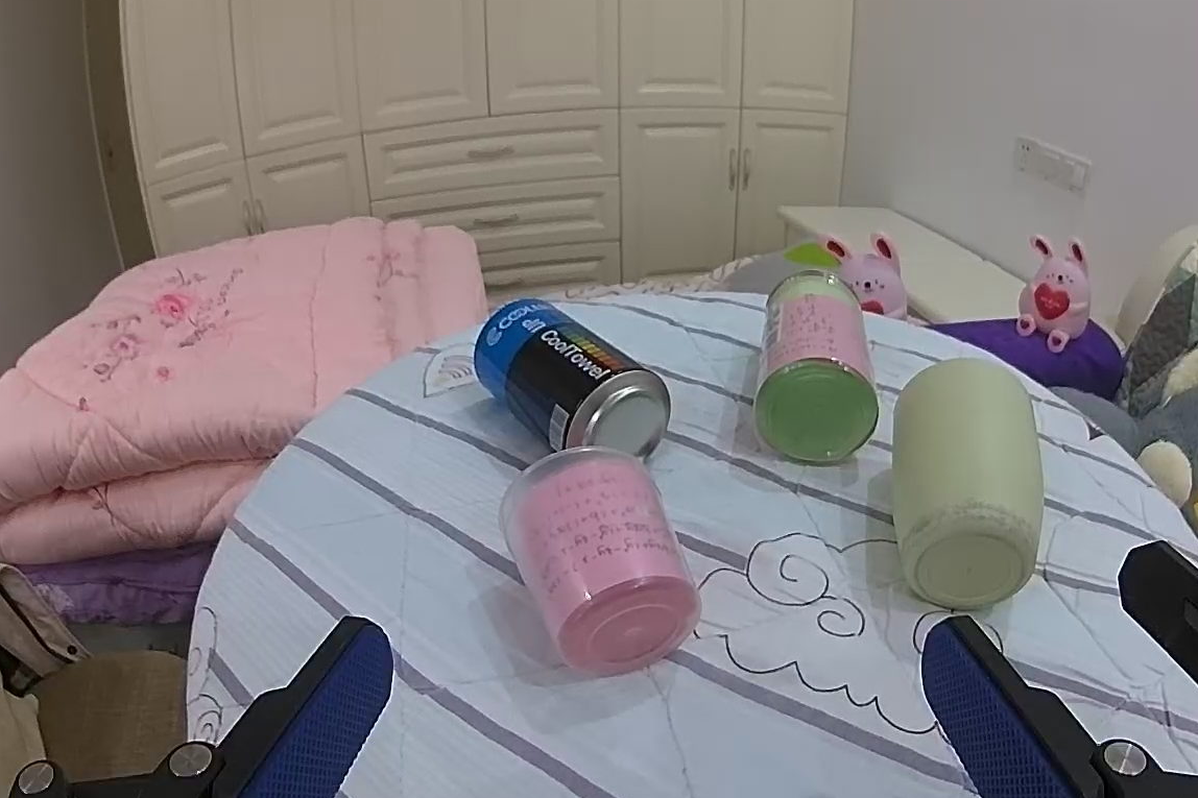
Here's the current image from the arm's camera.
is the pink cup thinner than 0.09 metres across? yes
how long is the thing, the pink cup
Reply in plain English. It's about 0.087 metres long.
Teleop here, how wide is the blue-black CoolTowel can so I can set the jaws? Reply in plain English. Approximately 0.059 metres.
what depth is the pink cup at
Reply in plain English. Roughly 0.229 metres.
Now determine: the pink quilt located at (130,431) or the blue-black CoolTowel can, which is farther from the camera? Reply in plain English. It's the pink quilt.
